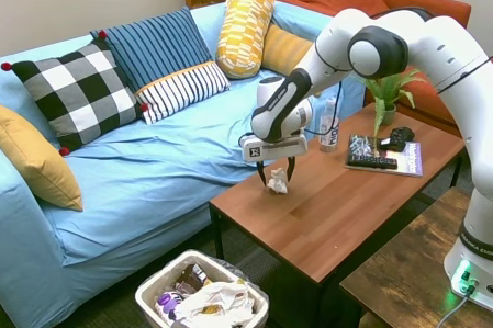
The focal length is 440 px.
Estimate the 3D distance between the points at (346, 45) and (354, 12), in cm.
6.9
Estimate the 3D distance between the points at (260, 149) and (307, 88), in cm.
35.6
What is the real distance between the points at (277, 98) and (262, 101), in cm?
15.6
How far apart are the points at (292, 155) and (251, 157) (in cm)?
12.5
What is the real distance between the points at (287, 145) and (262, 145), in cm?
7.4
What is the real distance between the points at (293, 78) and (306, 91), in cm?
4.4
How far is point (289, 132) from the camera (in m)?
1.15
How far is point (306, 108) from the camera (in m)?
1.18
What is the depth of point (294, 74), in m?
1.01
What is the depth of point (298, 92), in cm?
102.0
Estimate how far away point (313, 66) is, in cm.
99.7
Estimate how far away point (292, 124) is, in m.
1.15
